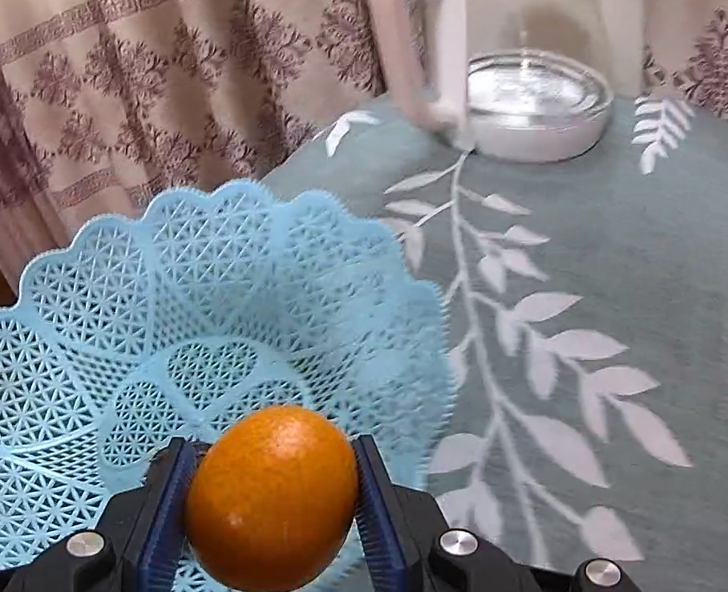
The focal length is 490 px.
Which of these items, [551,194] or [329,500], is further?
[551,194]

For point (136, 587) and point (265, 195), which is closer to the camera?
point (136, 587)

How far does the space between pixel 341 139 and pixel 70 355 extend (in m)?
0.267

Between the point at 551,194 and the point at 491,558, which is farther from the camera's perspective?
the point at 551,194

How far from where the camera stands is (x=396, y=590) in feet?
0.230

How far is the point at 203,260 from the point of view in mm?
245

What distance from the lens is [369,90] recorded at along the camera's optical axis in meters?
0.575

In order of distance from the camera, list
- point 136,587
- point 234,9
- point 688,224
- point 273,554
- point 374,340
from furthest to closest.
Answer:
point 234,9, point 688,224, point 374,340, point 273,554, point 136,587

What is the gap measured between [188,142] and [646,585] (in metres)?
0.792

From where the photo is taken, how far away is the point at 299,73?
0.593 m

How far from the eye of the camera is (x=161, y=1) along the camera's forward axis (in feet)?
1.980

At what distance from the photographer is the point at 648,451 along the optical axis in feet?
0.585

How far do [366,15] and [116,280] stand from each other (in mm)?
457

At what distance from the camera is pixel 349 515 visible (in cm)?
10.4

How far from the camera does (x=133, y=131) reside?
0.860 meters

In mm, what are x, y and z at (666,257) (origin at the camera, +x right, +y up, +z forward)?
(182, 24, 253)

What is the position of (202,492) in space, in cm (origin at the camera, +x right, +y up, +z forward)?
(-3.3, -4.2, 9.5)

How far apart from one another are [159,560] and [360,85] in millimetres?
585

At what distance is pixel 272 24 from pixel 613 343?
54.9 centimetres

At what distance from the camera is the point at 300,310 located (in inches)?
9.36

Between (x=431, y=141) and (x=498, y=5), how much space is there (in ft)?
0.413

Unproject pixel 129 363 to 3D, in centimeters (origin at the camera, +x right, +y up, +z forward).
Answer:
(-11.9, -3.4, 22.9)

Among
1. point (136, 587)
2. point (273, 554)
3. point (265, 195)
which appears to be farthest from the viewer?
point (265, 195)
